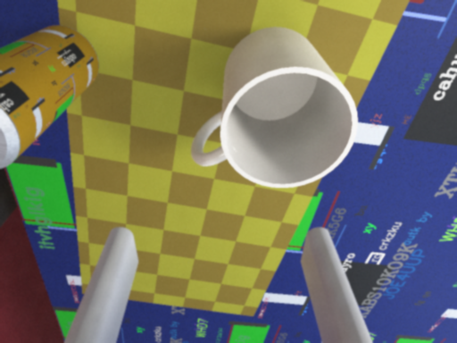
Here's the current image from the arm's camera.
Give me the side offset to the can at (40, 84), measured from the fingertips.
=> Approximately 4.3 in to the left.
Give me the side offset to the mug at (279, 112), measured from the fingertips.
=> Approximately 2.2 in to the right.
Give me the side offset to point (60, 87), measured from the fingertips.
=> Approximately 4.2 in to the left.
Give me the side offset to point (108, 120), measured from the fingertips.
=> Approximately 4.3 in to the left.
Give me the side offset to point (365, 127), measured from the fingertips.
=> Approximately 5.5 in to the right.
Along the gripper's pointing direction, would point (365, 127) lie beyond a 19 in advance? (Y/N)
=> N
